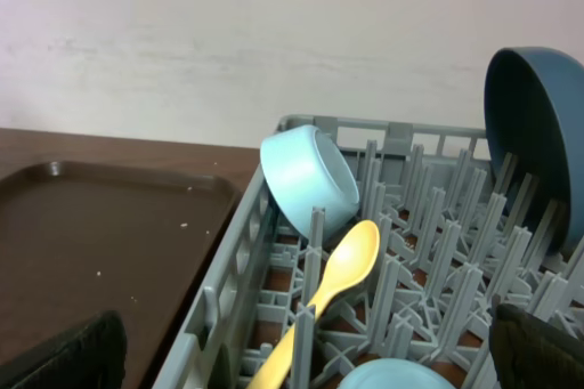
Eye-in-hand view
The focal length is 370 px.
State the lateral offset of the light blue bowl at pixel (309, 178) with respect to the gripper tips.
Answer:
Something like 0.007 m to the right.
How far do I shift left or right to line up with the grey rack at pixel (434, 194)?
Answer:
Roughly 0.119 m to the right.
Can you tell how far the grey rack is from the camera?
Answer:
0.333 m, roughly.
How far must the end effector move forward until its tips are level with the light blue bowl at pixel (309, 178)?
Answer:
Close to 0.226 m.
